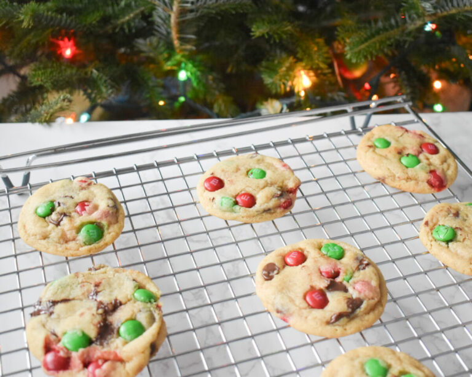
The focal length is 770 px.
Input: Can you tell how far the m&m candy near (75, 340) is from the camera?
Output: Somewhere near 0.359 m.
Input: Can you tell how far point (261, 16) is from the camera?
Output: Somewhere near 0.484 m.
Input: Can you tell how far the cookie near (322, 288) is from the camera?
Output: Somewhere near 0.390 m.
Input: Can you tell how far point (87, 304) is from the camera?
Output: Somewhere near 0.377 m.
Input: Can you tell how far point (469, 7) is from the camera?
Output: Somewhere near 0.445 m.
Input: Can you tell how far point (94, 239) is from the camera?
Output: Somewhere near 0.408 m.
